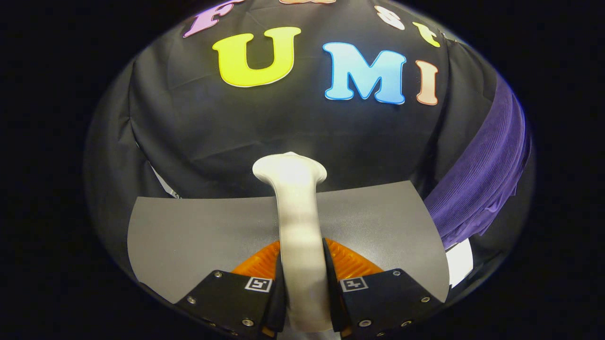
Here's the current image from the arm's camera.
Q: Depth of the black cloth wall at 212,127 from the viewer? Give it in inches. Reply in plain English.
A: The camera sees the black cloth wall at 212,127 at a depth of 19.0 inches.
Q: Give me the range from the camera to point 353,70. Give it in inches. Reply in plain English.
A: The estimated depth of point 353,70 from the camera is 17.0 inches.
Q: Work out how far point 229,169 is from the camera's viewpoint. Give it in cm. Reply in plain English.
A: Point 229,169 is at a depth of 64.2 centimeters.
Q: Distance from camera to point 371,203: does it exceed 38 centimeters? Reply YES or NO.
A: NO
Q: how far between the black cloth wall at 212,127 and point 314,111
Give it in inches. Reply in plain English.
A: The actual distance between the black cloth wall at 212,127 and point 314,111 is close to 15.7 inches.
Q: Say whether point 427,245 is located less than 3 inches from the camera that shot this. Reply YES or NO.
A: NO
